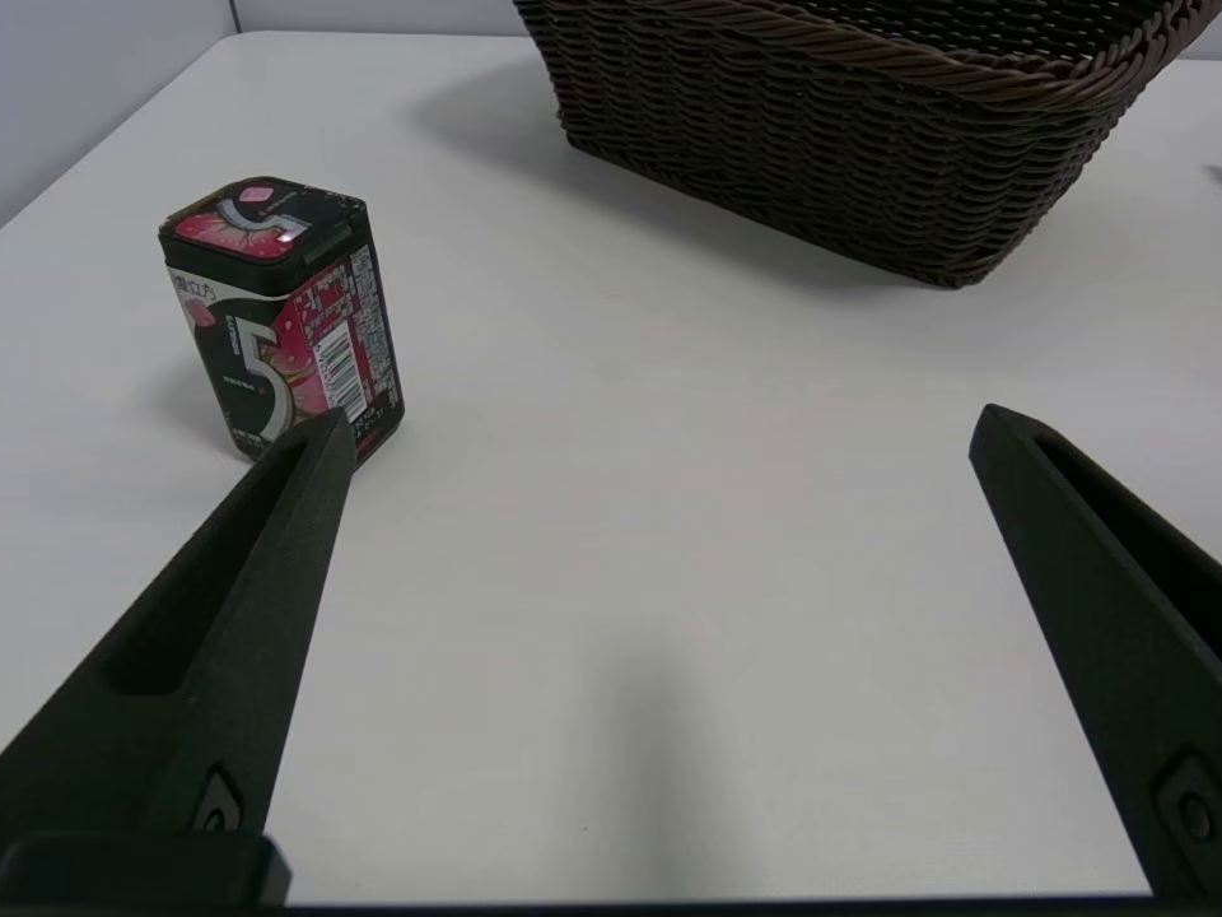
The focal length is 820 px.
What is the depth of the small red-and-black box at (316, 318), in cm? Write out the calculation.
Real size ~ 5.2 cm
Endpoints: (197, 345), (384, 303)
Size in pixels = sqrt((384 - 197)**2 + (345 - 303)**2) = 192 px
Depth = focal length * real size / size in pixels = 820 * 5.2 / 192 = 22.2 cm
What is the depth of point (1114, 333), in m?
0.33
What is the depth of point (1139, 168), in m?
0.45
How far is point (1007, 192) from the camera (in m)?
0.31
